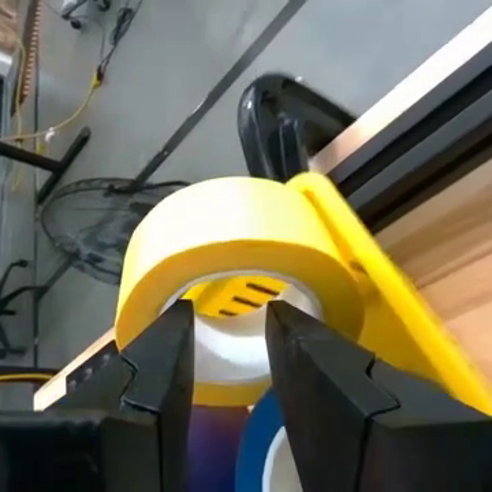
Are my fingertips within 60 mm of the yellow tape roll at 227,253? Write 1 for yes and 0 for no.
1
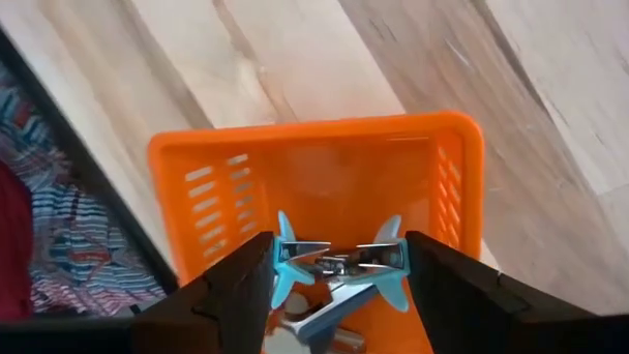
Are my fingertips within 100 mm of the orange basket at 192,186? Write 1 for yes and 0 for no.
1
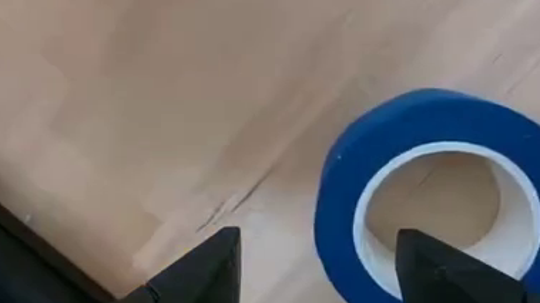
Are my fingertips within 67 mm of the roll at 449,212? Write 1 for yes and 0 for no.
1
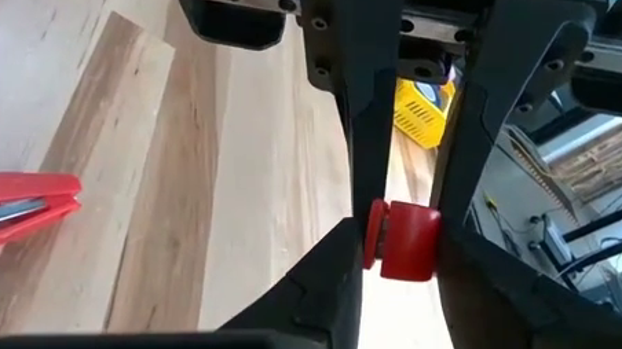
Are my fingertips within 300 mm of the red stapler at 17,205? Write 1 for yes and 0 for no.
1
